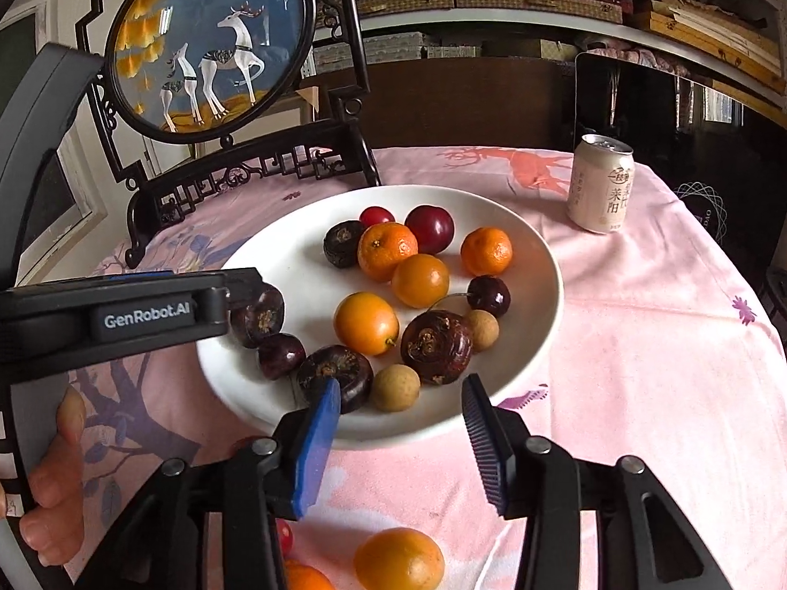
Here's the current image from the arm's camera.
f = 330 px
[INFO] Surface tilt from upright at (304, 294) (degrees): 89
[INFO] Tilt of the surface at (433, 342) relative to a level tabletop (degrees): 33
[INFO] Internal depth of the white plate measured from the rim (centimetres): 3.0
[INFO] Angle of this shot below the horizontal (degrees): 42
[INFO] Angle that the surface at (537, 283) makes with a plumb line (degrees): 47
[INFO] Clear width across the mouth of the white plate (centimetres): 24.0
